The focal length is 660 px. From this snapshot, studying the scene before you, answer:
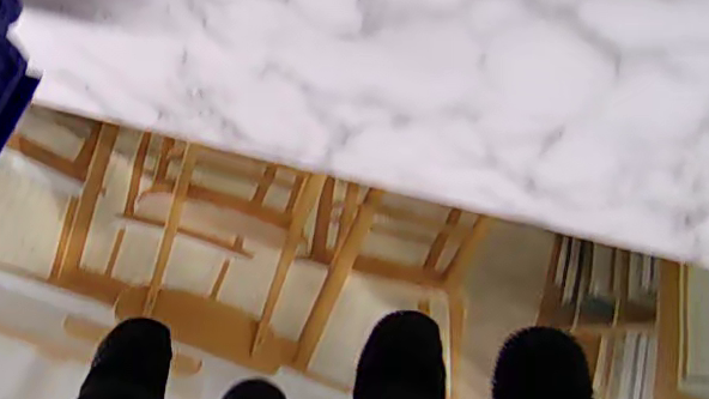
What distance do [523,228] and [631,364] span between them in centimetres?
15.2

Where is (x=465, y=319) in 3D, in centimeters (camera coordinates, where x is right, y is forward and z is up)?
(10.1, 68.0, -11.6)

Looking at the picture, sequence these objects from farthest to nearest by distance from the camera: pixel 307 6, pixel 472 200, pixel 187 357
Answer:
1. pixel 187 357
2. pixel 472 200
3. pixel 307 6

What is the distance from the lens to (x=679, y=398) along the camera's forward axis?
679 mm

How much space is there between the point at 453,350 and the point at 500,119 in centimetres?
38.7

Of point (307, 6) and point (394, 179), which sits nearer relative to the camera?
point (307, 6)

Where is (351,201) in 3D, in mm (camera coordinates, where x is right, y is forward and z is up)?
(-7, 681, -2)

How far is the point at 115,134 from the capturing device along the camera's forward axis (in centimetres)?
67.4

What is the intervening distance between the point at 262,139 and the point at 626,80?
0.702 ft

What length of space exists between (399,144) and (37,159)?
17.69 inches

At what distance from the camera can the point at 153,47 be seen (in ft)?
1.136

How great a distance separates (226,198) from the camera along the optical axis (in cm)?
68.0

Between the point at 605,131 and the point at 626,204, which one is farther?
the point at 626,204

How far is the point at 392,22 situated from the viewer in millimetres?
279

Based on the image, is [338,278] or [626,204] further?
[338,278]

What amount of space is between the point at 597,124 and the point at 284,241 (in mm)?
411

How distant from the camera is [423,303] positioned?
0.681m

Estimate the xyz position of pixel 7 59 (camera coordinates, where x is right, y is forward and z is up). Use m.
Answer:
(-0.161, 0.278, 0.066)

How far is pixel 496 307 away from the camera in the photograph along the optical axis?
688mm

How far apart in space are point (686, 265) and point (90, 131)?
2.037 feet

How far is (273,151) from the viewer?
43.5 centimetres

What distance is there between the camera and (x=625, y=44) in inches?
10.27

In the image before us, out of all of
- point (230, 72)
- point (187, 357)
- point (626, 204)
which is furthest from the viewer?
point (187, 357)
